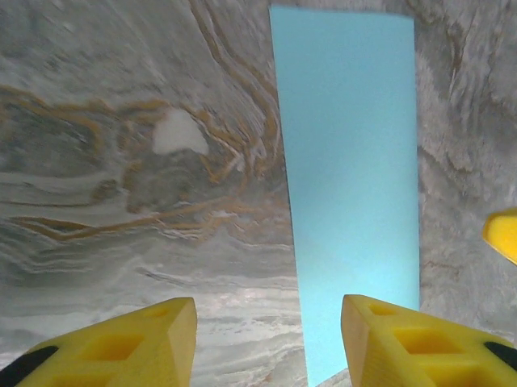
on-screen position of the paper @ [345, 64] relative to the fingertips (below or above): above
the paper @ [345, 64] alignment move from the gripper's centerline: right 40mm, then up 62mm
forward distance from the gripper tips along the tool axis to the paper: 106mm
